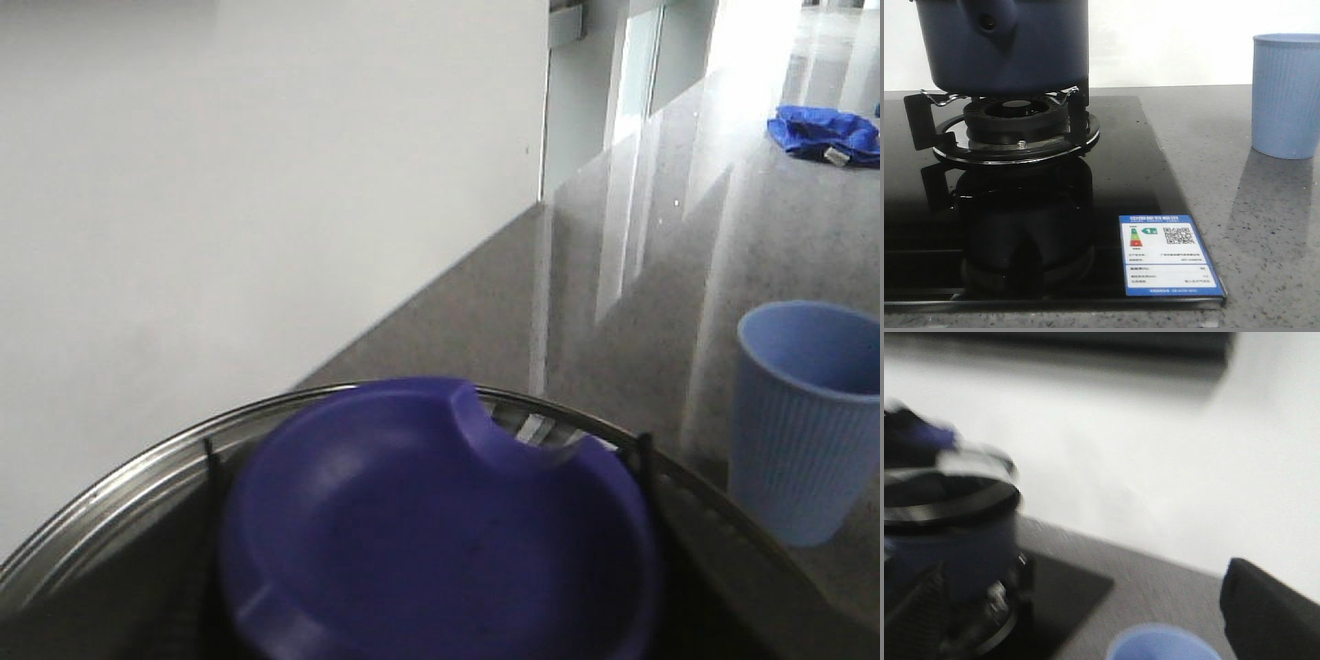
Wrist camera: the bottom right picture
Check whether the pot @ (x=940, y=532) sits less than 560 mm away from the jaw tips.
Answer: Yes
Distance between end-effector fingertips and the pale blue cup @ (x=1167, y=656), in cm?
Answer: Estimated at 21.8 cm.
